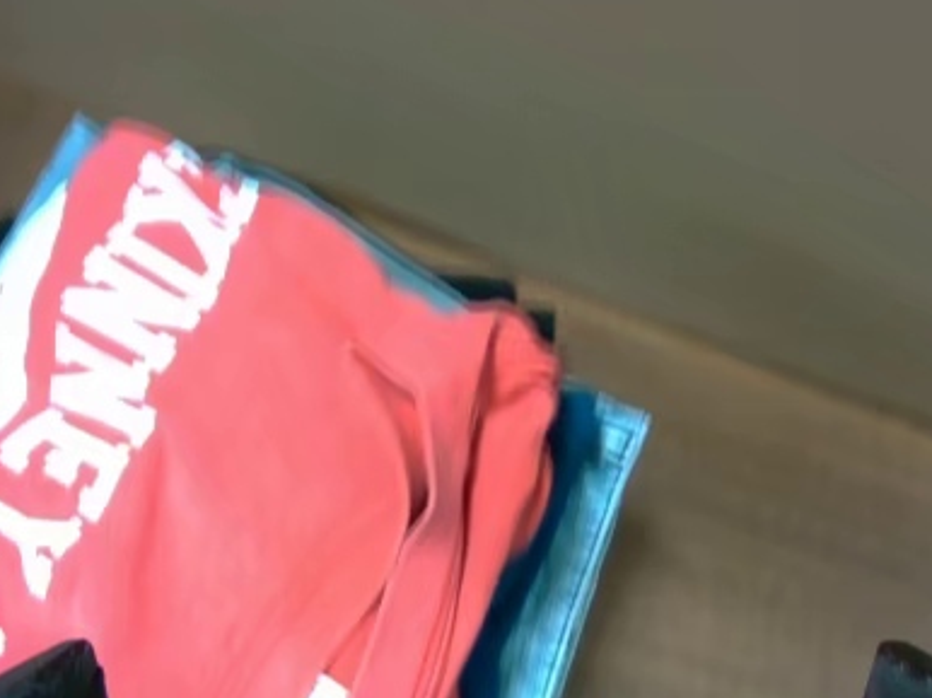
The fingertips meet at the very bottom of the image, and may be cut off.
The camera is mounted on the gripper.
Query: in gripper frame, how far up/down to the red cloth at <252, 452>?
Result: down by 4.2 centimetres
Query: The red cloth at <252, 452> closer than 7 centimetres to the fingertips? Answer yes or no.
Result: no
